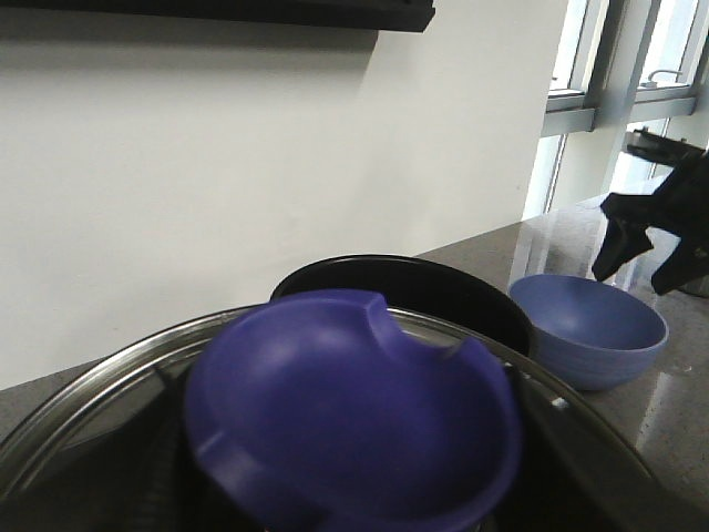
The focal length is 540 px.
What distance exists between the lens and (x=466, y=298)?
1.417 ft

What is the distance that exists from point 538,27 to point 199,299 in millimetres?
574

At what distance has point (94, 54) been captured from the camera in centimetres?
40.7

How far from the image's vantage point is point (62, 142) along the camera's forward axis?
1.366 feet

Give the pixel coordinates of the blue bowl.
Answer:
(587, 326)

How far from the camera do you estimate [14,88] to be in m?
0.38

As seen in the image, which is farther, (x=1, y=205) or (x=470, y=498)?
(x=1, y=205)

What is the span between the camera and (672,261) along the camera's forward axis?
1.641ft

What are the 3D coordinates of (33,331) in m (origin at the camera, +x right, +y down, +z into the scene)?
(-0.266, 0.073, 0.457)

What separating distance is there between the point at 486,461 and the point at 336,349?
3.8 cm

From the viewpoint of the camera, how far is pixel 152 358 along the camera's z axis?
0.557 ft

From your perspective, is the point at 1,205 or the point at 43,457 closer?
the point at 43,457

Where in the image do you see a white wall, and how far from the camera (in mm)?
(223, 166), 513 mm

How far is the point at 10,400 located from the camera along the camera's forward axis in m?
0.45

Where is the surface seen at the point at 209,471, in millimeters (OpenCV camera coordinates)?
(-23, 35, 86)

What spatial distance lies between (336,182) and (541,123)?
0.41 meters

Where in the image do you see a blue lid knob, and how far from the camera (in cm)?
[349, 416], 10.5 cm

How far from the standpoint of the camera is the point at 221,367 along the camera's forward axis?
0.344 feet

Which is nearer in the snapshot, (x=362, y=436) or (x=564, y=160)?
(x=362, y=436)

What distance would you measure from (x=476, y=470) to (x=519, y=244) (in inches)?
30.71
